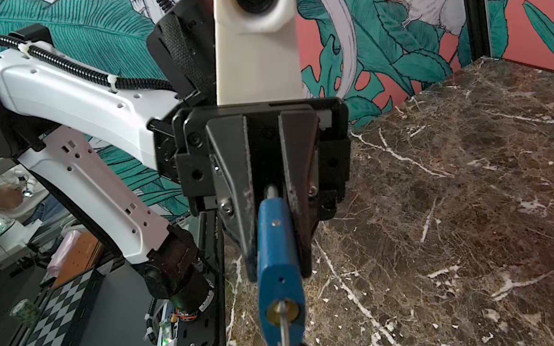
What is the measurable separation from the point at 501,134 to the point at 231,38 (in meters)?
0.549

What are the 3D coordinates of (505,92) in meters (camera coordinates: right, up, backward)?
(0.440, 0.144, -0.604)

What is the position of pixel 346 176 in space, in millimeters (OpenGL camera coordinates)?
(42, -2, -191)

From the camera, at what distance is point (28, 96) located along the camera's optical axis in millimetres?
325

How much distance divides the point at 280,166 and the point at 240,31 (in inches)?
2.40

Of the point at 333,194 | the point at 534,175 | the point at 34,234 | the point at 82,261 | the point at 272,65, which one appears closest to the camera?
the point at 272,65

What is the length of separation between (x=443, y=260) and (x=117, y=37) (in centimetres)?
68.3

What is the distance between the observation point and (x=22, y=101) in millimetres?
330

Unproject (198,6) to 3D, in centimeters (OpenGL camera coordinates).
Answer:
(-5.3, 10.5, -21.8)

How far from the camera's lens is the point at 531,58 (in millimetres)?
652

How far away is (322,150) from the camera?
183 mm

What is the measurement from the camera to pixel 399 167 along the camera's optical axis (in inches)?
23.03

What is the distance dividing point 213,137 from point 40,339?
720 millimetres

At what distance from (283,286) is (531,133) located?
58.0 cm

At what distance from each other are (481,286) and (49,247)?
4.270ft

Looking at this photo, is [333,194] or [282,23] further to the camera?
[333,194]

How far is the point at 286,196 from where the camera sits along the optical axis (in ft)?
0.434

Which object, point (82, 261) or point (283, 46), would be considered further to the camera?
point (82, 261)

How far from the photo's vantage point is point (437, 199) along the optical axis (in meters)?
0.489

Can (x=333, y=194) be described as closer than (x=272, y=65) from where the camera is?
No

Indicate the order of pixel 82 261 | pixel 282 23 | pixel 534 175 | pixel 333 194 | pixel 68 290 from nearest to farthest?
1. pixel 282 23
2. pixel 333 194
3. pixel 534 175
4. pixel 68 290
5. pixel 82 261

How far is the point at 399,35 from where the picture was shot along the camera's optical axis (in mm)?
738

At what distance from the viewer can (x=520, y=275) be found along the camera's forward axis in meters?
0.354
